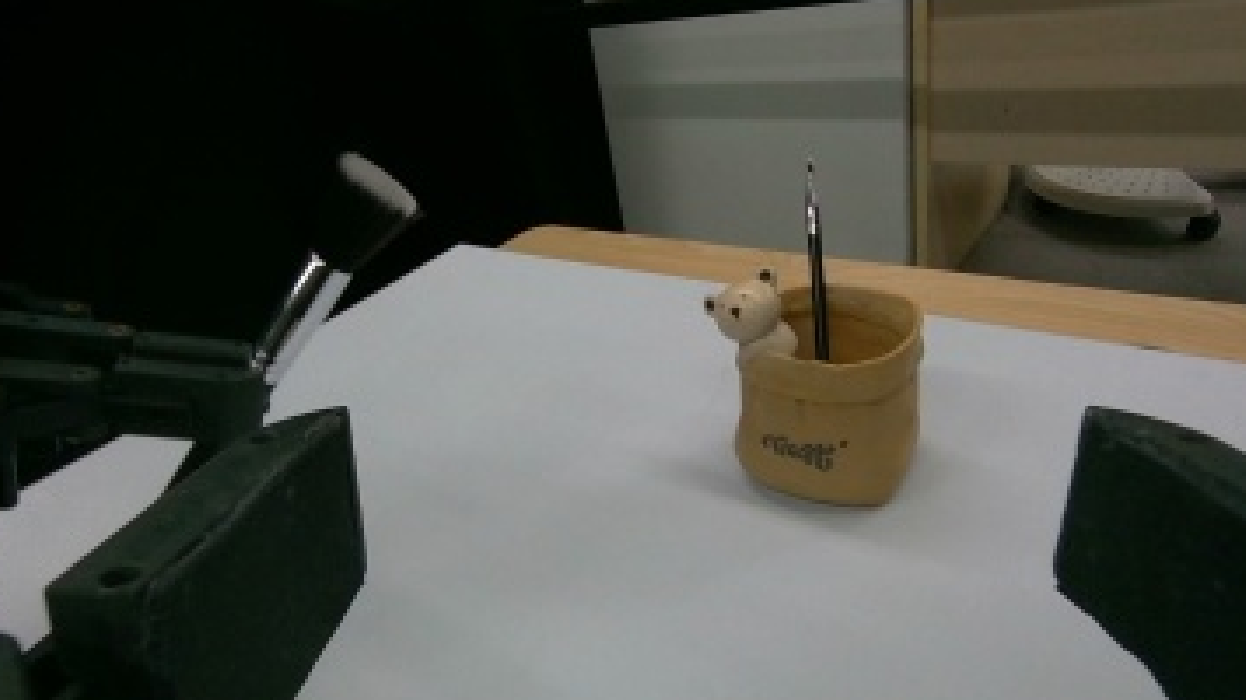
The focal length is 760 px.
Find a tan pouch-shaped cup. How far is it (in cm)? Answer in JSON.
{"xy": [827, 414], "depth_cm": 30.9}
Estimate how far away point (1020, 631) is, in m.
0.270
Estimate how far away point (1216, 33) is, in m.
1.139
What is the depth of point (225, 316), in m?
1.307
